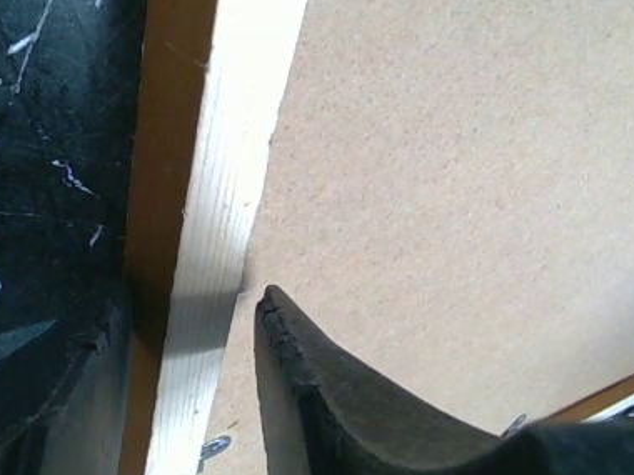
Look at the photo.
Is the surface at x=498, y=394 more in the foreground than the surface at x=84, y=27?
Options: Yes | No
No
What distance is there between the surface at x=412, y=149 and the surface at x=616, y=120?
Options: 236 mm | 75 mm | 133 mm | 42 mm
75 mm
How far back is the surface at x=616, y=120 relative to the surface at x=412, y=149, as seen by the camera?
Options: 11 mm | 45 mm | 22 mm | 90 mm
45 mm
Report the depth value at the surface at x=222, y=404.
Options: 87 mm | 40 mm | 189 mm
189 mm
